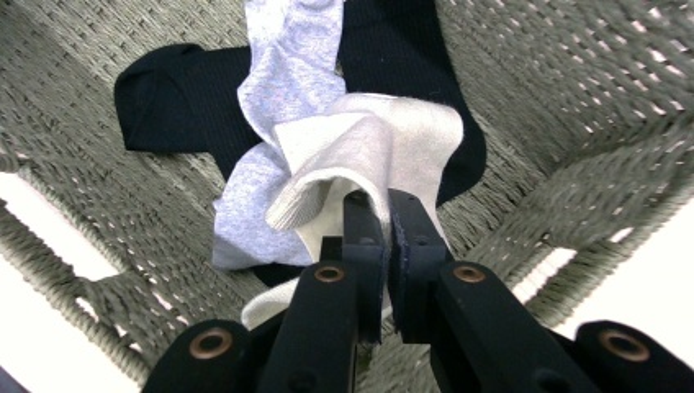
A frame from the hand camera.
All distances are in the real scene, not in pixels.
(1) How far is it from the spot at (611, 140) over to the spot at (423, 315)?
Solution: 19.1 centimeters
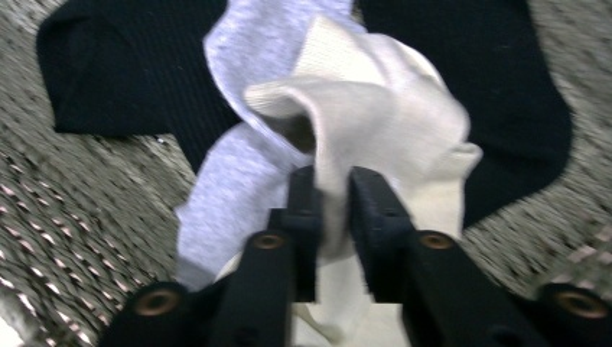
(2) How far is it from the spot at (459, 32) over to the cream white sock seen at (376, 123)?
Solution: 8.1 centimeters
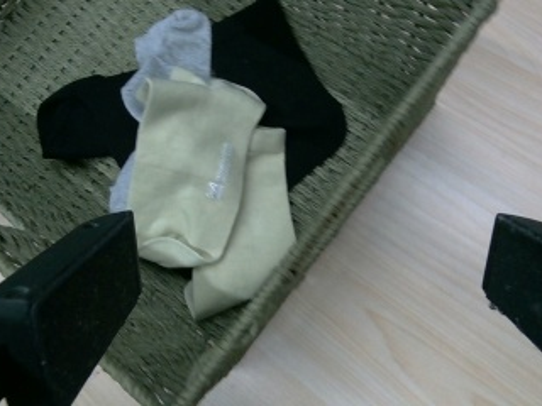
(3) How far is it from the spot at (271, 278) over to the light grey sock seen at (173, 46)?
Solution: 22.6 centimeters
